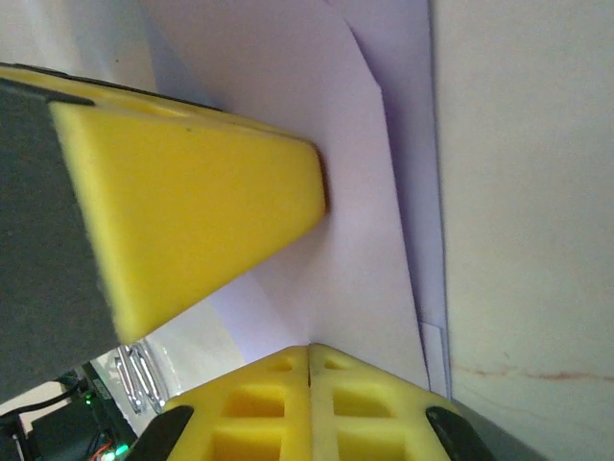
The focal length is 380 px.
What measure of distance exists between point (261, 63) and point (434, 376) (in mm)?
72

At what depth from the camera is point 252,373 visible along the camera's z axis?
2.98 inches

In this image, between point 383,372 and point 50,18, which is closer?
point 383,372

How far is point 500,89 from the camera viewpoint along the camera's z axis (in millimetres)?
48

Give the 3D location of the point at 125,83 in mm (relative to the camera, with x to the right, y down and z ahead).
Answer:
(-68, -56, 141)

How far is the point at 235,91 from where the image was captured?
9.1 centimetres

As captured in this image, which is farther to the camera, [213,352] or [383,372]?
[213,352]

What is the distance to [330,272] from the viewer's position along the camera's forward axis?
8.2cm

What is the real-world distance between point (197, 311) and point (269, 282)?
0.060 m

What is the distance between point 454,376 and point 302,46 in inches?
2.61

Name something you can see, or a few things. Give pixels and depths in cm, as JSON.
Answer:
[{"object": "paper", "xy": [365, 221], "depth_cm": 7.1}]

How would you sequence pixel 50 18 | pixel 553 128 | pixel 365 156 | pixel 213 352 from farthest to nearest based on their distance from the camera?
pixel 50 18, pixel 213 352, pixel 365 156, pixel 553 128

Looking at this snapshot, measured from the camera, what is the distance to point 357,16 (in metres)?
0.061

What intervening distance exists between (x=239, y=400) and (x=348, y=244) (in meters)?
0.037

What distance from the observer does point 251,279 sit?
10.9 centimetres

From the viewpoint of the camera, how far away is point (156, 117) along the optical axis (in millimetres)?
51

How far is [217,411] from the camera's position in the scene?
2.50 inches

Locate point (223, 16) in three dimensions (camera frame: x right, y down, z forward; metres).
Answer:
(-0.019, -0.050, 0.087)
